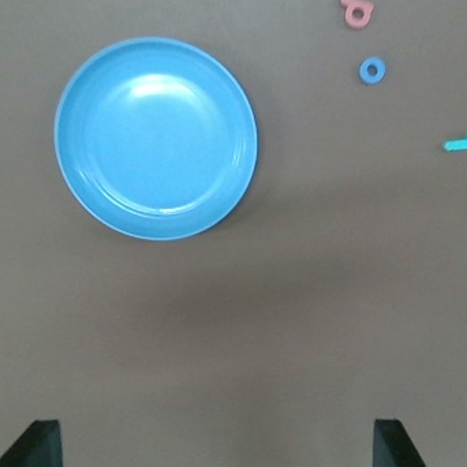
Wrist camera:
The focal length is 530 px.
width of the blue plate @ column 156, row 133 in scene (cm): 19.6
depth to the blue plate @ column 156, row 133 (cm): 53.2
